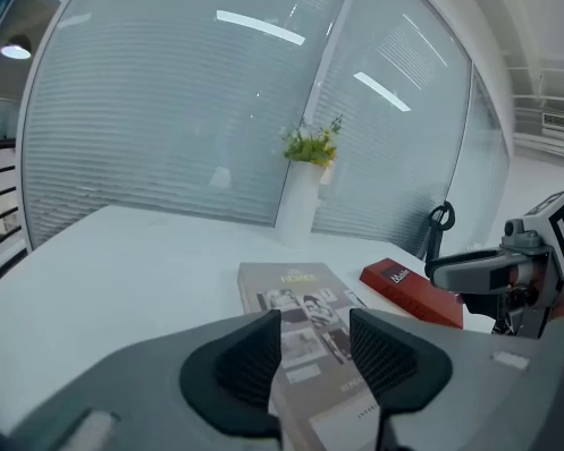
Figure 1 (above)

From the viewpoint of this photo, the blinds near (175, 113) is 17.1 in away.
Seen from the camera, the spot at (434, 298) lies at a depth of 11.0 in.
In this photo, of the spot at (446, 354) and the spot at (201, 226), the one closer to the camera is the spot at (446, 354).
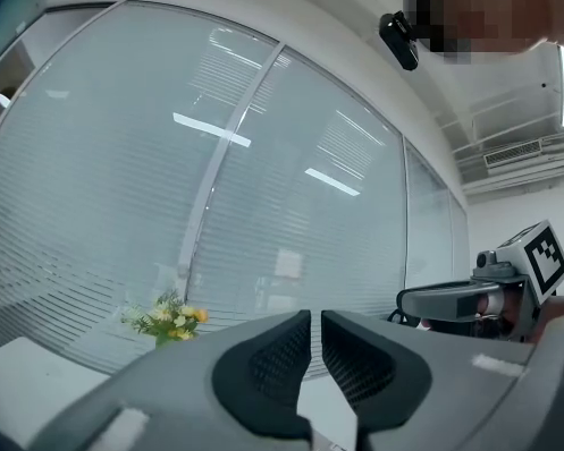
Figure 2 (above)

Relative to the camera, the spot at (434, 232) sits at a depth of 43.5 in.
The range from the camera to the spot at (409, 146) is 43.9 in.
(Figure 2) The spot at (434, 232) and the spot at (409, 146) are 30.0 in apart.
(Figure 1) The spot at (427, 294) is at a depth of 11.7 in.
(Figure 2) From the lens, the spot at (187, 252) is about 18.4 in away.
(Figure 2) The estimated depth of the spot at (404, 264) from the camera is 34.2 in.
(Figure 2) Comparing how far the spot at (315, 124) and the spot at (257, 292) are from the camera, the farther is the spot at (315, 124).
